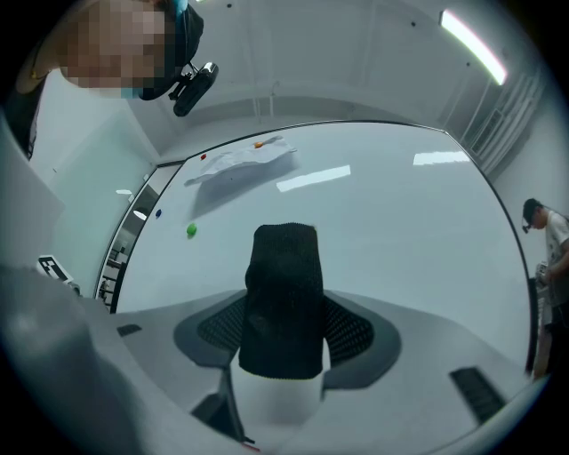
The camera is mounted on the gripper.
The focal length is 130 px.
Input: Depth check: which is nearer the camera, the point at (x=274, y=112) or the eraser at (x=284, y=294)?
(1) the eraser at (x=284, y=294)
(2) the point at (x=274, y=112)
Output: (1) the eraser at (x=284, y=294)
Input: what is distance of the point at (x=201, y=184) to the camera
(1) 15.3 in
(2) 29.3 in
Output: (1) 15.3 in
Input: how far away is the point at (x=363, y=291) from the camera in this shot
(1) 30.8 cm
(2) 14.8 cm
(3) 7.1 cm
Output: (2) 14.8 cm
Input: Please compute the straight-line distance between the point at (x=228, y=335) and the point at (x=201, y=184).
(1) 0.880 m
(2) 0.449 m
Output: (2) 0.449 m
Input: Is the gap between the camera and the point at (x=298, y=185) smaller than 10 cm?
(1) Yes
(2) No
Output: (2) No
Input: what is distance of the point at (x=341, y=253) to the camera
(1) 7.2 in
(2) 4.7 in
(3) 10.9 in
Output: (1) 7.2 in
